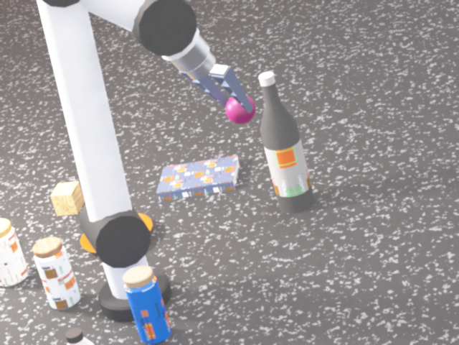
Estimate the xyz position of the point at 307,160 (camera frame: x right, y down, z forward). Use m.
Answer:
(0.172, -0.026, 3.084)

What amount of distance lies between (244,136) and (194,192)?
26.6 cm

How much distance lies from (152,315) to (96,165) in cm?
29.1

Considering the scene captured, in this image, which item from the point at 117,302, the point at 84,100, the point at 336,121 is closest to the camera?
the point at 84,100

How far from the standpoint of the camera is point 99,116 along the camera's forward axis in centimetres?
251.8

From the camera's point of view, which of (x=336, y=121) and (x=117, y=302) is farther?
(x=336, y=121)

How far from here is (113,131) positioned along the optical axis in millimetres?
2559

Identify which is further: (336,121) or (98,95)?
(336,121)

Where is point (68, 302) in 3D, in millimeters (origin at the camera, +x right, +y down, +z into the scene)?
(-318, 255, 2760)

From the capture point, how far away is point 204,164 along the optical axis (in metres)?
3.133

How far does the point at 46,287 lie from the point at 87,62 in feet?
1.694

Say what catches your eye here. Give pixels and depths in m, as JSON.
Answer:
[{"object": "bottle", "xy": [284, 152], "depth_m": 2.827}, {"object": "ball", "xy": [239, 111], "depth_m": 2.632}]

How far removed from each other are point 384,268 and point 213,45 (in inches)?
51.58

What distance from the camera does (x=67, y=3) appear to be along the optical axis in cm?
239.8

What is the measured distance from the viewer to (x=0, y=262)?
2.869m

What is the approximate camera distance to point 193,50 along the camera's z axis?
8.258ft

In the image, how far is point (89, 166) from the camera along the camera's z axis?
100.58 inches

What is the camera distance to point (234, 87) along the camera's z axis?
257.2 cm
